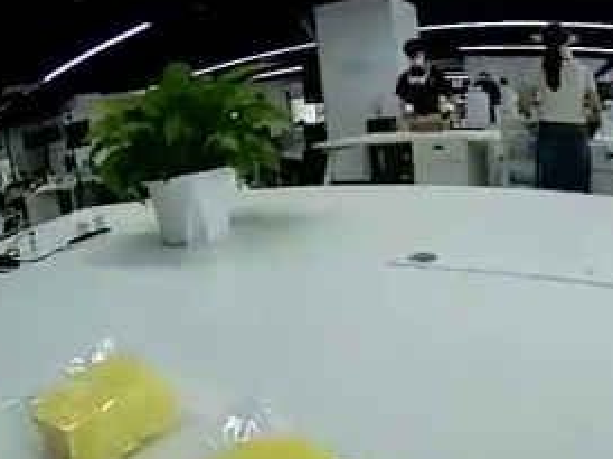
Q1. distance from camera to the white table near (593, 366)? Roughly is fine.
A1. 31 cm.

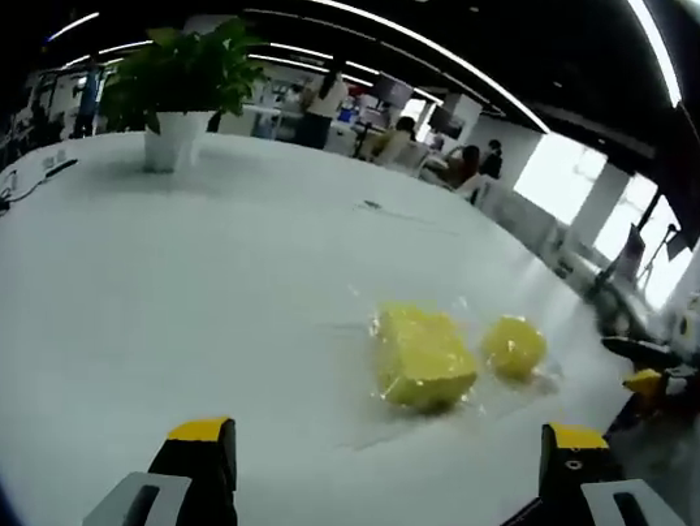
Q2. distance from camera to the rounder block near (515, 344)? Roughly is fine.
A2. 25 cm.

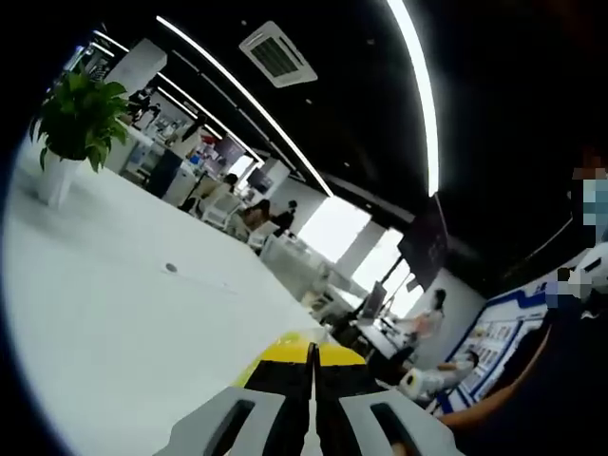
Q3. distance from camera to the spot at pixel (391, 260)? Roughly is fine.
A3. 485 cm.

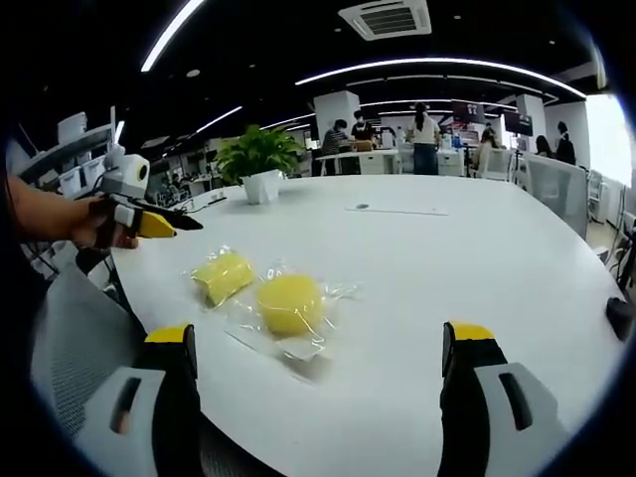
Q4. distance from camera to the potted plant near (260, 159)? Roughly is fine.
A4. 75 cm.

